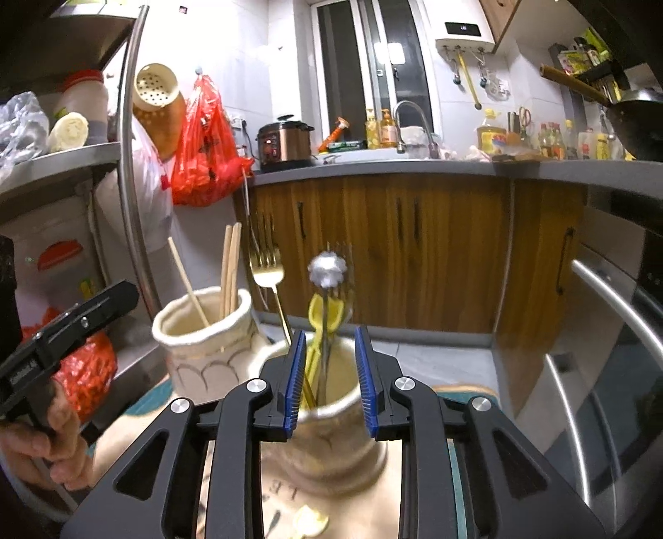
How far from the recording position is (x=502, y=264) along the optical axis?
2.705 ft

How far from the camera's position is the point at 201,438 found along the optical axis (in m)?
0.062

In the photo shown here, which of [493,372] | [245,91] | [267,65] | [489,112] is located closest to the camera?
[493,372]

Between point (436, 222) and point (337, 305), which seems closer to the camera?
point (337, 305)

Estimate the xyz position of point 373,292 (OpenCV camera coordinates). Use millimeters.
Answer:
(176, 76, 1068)

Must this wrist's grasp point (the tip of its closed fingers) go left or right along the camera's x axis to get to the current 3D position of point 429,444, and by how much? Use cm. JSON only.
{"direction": "right", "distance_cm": 2.4}

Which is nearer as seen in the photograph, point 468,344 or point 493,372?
point 493,372

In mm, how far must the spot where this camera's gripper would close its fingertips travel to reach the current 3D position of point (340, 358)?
54

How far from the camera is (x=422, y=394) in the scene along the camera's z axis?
72 mm

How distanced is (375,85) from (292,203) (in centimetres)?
106.2

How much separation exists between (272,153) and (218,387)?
1.147 metres

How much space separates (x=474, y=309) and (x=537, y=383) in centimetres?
50.8

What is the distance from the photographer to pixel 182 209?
0.879 m

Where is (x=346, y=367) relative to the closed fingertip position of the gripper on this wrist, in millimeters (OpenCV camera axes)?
(9, 30, 45)

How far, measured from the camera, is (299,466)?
14.0 centimetres

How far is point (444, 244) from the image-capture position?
0.889m

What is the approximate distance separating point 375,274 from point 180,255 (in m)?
0.797

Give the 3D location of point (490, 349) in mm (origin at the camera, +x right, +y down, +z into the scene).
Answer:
(719, 340, 963)

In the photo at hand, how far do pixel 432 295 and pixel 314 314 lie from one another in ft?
2.948

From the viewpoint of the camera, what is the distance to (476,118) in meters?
1.049

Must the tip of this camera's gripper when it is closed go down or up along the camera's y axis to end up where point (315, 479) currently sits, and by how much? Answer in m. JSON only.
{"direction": "down", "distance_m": 0.128}

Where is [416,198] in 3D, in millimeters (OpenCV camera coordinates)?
(308, -275, 867)

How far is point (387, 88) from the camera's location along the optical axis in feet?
4.260

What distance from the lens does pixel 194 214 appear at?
0.935 m

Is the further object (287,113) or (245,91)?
(287,113)

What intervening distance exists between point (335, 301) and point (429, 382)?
0.898 m

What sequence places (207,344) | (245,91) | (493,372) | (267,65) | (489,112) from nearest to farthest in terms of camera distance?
(207,344) → (493,372) → (489,112) → (245,91) → (267,65)
